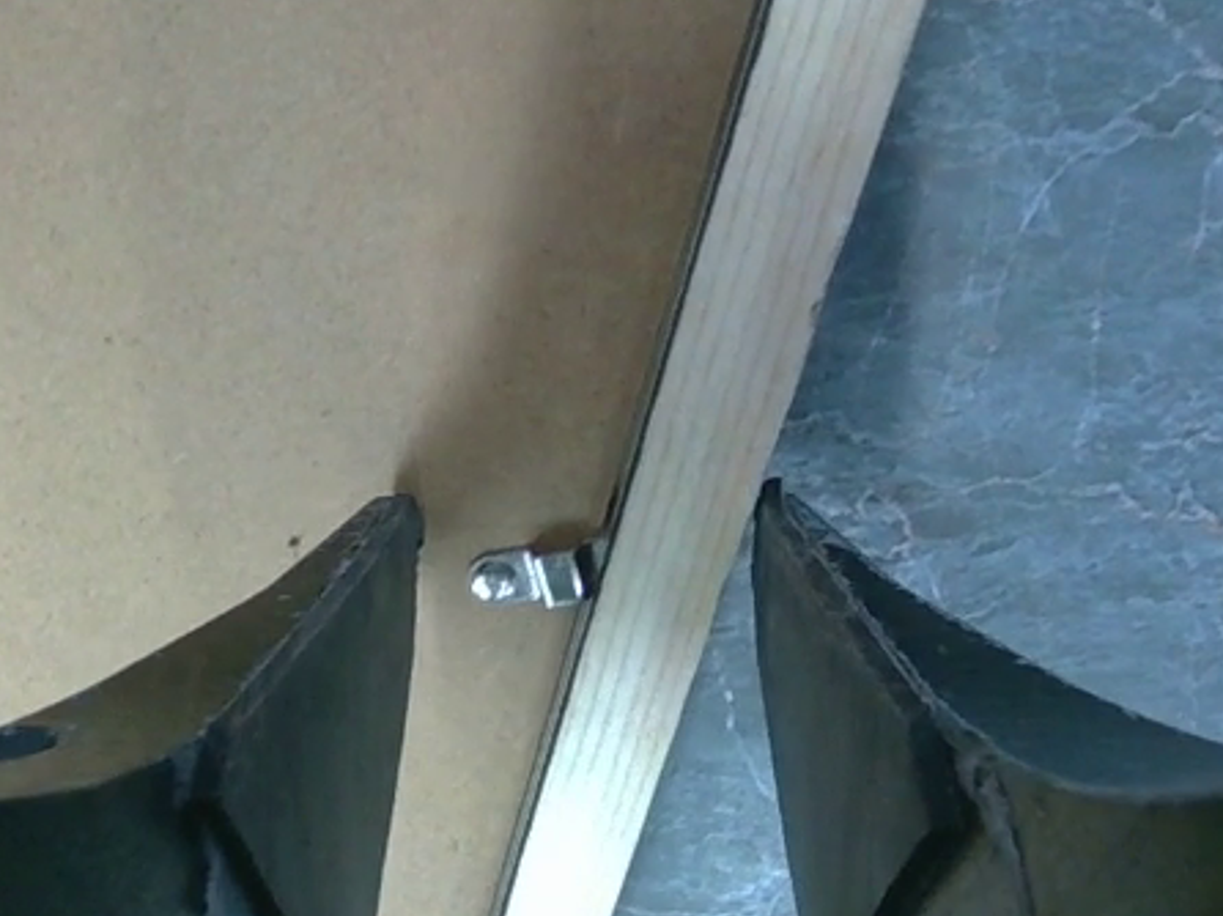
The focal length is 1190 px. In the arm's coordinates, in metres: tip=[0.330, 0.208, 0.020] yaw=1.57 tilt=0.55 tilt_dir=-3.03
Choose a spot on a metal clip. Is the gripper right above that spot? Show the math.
Metal clip: pixel (519, 574)
Where the gripper would land: (587, 502)
Offset right in the picture ≈ -0.009 m
Offset up in the picture ≈ -0.010 m
Picture right, in the arm's axes = (cos(yaw), sin(yaw)) = (cos(1.57), sin(1.57)) = (0.001, 1.000)
Picture up, in the arm's axes = (-sin(yaw), cos(yaw)) = (-1.000, 0.001)
Move = offset right × picture right + offset up × picture up = -0.009 × (0.001, 1.000) + (-0.010) × (-1.000, 0.001) = (0.010, -0.009) m
New position = tip + move = (0.330, 0.208) + (0.010, -0.009) = (0.340, 0.199) m
Length of the move = √(0.010² + (-0.009)²) = 0.013 m
Lined up (within 0.02 m)? 0.013 < 0.02, so yes
